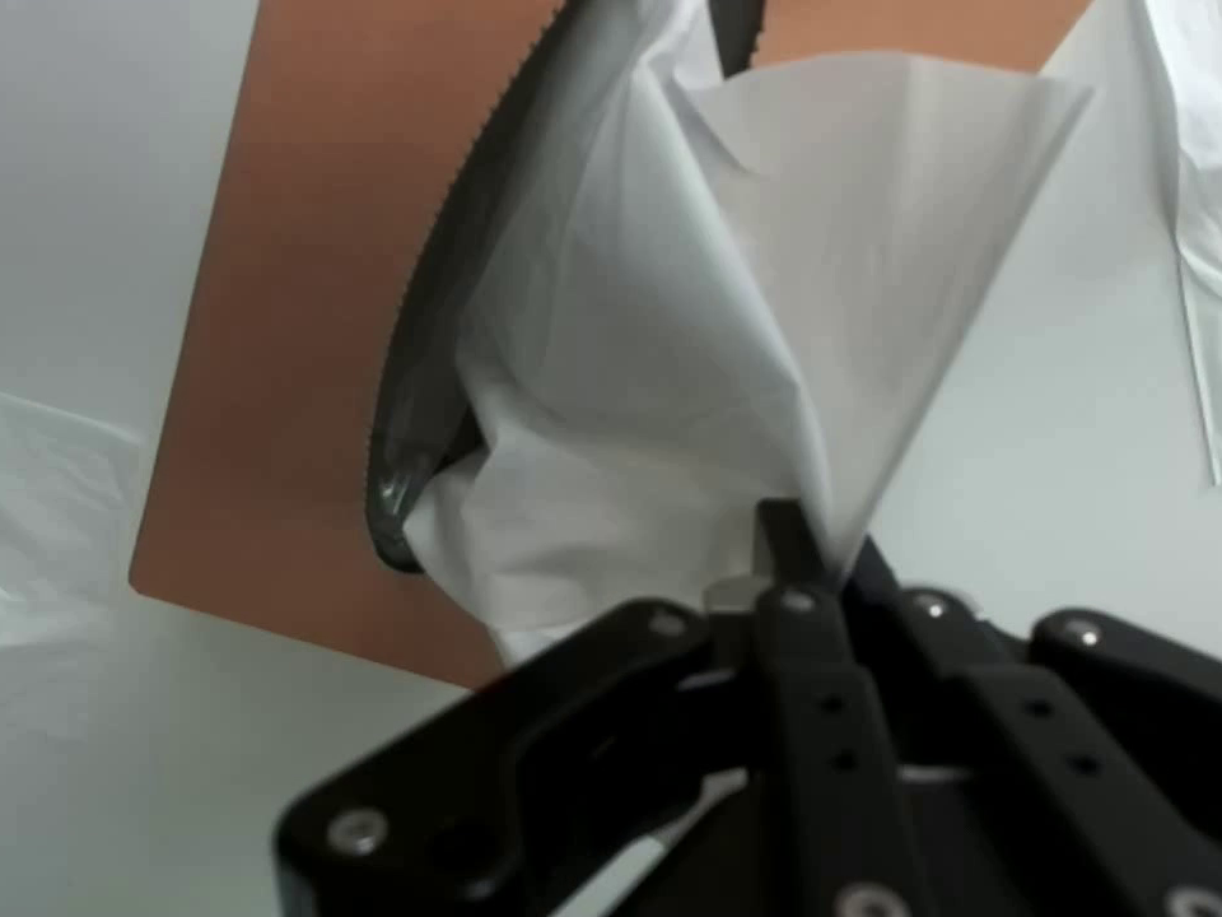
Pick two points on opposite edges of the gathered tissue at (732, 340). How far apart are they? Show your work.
True size ≈ 7.9 cm
Opposite edges: (502, 225), (913, 431)
Size in pixels = √((913 − 502)² + (431 − 225)²) = 460 px
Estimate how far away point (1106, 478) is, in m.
0.372
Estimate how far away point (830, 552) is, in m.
0.147
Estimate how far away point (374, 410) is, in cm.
19.1
